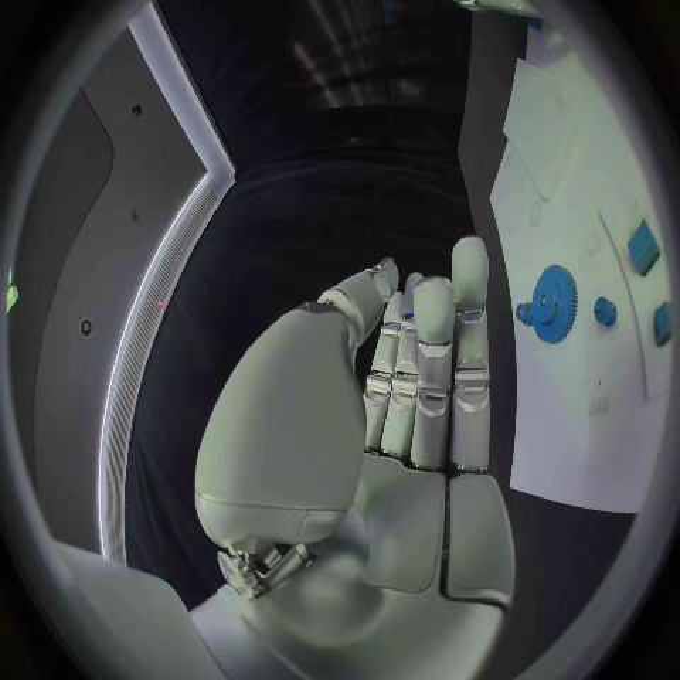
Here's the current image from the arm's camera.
Tell me which of the point at [258, 148] and the point at [353, 174] is more distant from the lens. Answer in a sentence.

The point at [258, 148] is further away.

Tell me which of the point at [509, 255] and the point at [248, 274] is more distant from the lens. Answer in a sentence.

The point at [248, 274] is further away.

Tell me which of the point at [189, 476] and the point at [258, 225] is more distant from the lens. Answer in a sentence.

The point at [258, 225] is further away.

Between the point at [258, 225] and the point at [258, 148], how far is it? Tell me briefly.

Best guess: 65 cm.

Would you say the point at [380, 203] sits under 200 cm away from the camera?

yes

Can you estimate how far the point at [380, 203] is from the point at [353, 174]? Tell me briefly.

Estimated: 26 cm.

